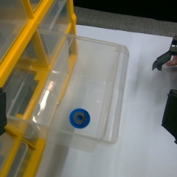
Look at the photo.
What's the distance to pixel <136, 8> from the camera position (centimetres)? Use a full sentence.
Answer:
Along the camera's viewing axis, pixel <136, 8> is 135.8 centimetres out.
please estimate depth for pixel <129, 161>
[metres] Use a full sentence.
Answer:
Pixel <129, 161> appears at a camera distance of 0.310 metres.
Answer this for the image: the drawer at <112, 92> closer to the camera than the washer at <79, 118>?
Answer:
yes
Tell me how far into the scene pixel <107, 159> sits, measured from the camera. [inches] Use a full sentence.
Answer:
In this image, the depth of pixel <107, 159> is roughly 12.2 inches.
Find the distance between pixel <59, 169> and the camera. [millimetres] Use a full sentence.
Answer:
From where the picture was taken, pixel <59, 169> is about 297 millimetres away.
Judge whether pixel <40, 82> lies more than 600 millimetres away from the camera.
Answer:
no
